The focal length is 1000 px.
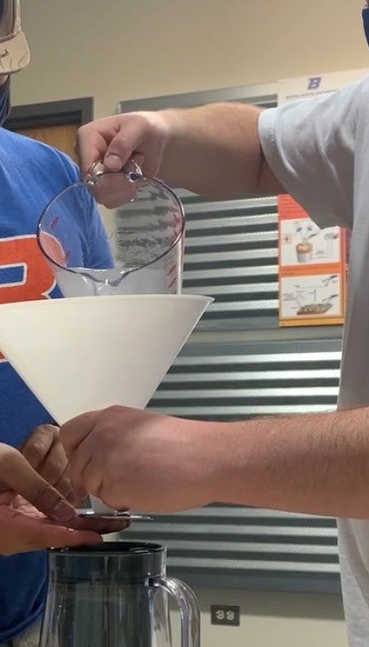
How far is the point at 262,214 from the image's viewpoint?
3500 millimetres

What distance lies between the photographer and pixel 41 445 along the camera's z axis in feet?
3.57

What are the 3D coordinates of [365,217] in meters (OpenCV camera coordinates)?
(0.20, -0.12, 1.13)

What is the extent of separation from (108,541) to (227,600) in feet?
8.69

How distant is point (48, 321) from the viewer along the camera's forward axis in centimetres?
81

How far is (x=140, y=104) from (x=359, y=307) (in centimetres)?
271

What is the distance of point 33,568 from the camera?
131 cm

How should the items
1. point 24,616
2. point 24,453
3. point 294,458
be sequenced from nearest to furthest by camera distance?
point 294,458 < point 24,453 < point 24,616

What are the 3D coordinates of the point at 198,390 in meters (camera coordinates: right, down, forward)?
(0.05, 0.24, 3.54)

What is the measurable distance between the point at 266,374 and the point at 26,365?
259 centimetres

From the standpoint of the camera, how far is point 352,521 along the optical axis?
3.55ft

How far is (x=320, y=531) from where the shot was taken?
3.28 metres

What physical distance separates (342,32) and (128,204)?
2516mm

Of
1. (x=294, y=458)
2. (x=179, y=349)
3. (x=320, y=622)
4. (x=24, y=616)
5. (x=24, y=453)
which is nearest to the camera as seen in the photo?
(x=294, y=458)

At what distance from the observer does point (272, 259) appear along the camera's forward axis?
348cm

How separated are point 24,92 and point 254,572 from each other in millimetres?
1963

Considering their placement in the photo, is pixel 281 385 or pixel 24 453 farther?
pixel 281 385

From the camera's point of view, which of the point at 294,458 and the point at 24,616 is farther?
the point at 24,616

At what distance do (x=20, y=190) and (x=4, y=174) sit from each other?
0.10 feet

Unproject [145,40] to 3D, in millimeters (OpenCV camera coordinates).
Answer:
(-142, -1012, 3691)

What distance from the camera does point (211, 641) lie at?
3.42 meters

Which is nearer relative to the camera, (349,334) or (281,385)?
(349,334)

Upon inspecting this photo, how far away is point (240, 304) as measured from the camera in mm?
3507
